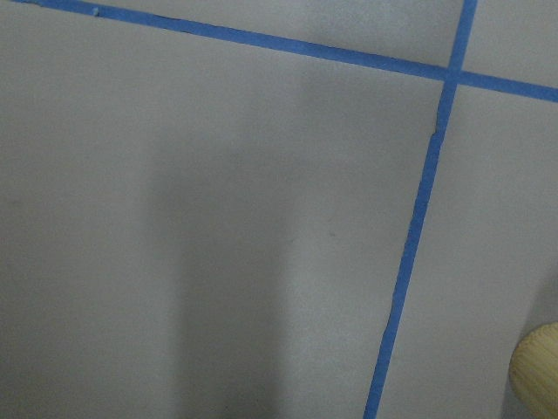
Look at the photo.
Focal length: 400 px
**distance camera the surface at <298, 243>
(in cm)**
Close to 32.4 cm.

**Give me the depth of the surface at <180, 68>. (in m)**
Around 0.322 m.

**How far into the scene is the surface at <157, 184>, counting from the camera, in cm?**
About 33.0 cm from the camera.

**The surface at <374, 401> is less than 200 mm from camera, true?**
No.

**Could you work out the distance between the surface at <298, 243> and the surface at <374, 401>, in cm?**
Approximately 14.3 cm.

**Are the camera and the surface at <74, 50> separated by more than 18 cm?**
Yes.

